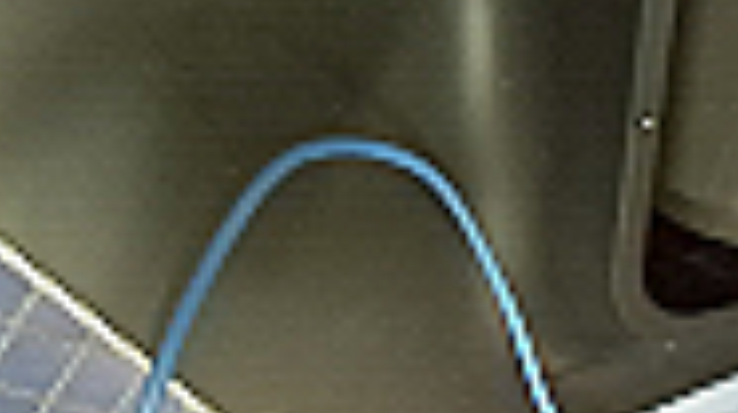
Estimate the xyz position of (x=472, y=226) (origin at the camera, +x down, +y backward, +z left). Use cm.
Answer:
(0.6, -20.9, -3.0)

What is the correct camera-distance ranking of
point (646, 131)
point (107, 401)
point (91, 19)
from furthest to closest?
point (107, 401)
point (646, 131)
point (91, 19)

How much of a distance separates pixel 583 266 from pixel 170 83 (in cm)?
12.8

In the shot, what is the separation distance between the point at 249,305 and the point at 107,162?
2.09 inches

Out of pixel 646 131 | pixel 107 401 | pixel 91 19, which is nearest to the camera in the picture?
pixel 91 19

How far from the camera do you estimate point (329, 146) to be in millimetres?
181

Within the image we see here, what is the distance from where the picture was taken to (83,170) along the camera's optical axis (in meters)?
0.165

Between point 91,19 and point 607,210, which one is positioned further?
point 607,210

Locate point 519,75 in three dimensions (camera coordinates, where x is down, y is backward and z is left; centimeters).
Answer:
(-3.7, -19.7, -4.2)

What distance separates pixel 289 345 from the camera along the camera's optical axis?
0.200 m

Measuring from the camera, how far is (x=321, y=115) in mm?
186

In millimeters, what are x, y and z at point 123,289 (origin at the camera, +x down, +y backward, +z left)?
(20, -176, 60)

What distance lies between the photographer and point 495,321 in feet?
0.750

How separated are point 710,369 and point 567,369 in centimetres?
7.3

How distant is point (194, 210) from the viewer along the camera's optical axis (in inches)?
7.03

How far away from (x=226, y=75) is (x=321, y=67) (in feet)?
0.081

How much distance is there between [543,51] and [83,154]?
121mm

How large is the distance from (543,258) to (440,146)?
0.049 meters

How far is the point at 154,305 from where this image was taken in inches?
7.09

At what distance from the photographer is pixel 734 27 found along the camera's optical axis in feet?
0.545

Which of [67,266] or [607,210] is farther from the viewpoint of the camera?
[607,210]

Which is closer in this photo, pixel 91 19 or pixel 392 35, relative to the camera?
pixel 91 19

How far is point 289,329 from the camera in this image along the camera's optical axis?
199mm
